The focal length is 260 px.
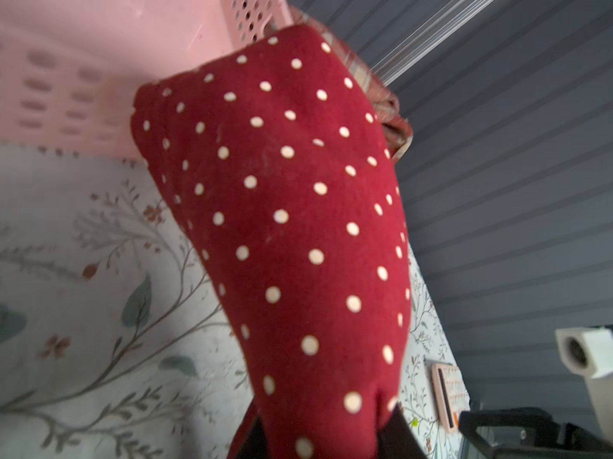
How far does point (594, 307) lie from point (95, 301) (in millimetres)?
662

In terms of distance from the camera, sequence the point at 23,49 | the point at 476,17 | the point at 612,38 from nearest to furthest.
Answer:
the point at 23,49
the point at 612,38
the point at 476,17

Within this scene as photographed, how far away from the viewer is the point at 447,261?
546 millimetres

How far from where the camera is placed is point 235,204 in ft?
0.223

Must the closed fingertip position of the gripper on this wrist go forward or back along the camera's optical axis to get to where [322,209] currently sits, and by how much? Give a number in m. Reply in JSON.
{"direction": "back", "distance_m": 0.029}

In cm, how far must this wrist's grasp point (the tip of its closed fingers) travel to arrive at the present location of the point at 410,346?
35.1

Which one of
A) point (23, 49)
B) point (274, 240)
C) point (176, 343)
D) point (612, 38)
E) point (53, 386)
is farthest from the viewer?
point (612, 38)

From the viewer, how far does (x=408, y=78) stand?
0.568 meters

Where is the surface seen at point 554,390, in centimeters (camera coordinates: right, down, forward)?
(46.0, 27.9, 44.4)

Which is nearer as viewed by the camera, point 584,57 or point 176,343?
point 176,343

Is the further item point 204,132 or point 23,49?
point 23,49

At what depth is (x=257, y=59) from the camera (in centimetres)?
8.7

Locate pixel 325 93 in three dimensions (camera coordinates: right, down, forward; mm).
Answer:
(6, -42, 85)

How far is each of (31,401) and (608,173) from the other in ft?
2.268

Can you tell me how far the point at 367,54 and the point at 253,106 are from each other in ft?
1.937

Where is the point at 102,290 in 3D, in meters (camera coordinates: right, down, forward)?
(-0.117, 0.033, 0.157)

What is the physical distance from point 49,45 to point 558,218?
64.1 cm

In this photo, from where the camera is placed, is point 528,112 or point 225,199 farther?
point 528,112

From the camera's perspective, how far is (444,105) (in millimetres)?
529

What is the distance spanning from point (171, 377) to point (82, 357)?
0.047 metres

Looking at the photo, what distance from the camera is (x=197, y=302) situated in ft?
0.628

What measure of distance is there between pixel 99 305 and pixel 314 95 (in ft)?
0.525

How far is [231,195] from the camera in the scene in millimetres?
69

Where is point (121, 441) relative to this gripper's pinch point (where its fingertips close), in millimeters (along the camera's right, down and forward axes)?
(-103, 53, 46)

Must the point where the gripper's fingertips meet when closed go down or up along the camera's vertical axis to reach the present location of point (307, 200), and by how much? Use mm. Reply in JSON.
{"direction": "up", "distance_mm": 57}

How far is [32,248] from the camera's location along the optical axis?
144 mm

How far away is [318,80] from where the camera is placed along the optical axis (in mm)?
86
